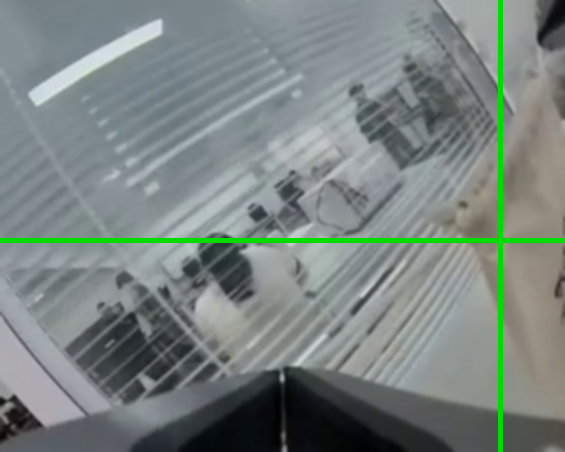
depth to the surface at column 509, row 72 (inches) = 26.9
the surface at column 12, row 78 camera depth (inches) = 11.7
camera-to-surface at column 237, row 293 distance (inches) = 14.8
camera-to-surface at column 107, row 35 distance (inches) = 14.1
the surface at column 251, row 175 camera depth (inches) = 16.2
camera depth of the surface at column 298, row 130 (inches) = 17.6
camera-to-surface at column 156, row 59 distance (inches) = 15.0
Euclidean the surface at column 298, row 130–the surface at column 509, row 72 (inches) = 29.4
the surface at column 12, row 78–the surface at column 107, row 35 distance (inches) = 6.1
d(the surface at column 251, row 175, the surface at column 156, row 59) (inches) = 9.0
